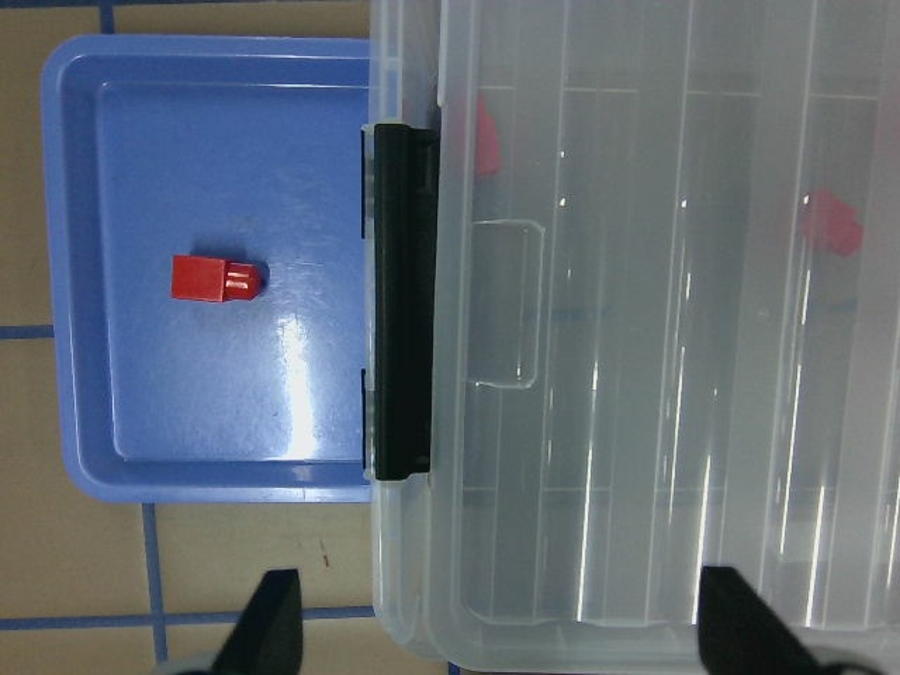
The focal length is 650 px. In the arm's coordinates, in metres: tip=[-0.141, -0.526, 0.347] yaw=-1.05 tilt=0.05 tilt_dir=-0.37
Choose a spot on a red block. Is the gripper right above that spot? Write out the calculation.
Red block: pixel (207, 280)
Spot straight below the gripper: (456, 379)
Error right in the image ≈ -0.175 m
Error up in the image ≈ 0.079 m
Image right, in the arm's axes = (cos(yaw), sin(yaw)) = (cos(-1.05), sin(-1.05)) = (0.498, -0.867)
Image up, in the arm's axes = (-sin(yaw), cos(yaw)) = (0.867, 0.498)
Move = error right × image right + error up × image up = -0.175 × (0.498, -0.867) + 0.079 × (0.867, 0.498) = (-0.019, 0.191) m
Target = tip + move = (-0.141, -0.526) + (-0.019, 0.191) = (-0.160, -0.335) m
Length of the move = √((-0.019)² + 0.191²) = 0.192 m
Lined up (within 0.02 m)? 0.192 ≥ 0.02, so no
